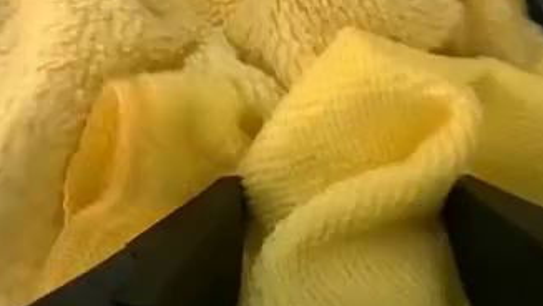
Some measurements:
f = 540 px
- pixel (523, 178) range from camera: 10 centimeters
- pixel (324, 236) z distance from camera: 9 centimeters
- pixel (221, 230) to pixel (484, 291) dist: 4 centimeters
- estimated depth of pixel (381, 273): 9 centimeters
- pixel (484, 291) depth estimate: 9 centimeters
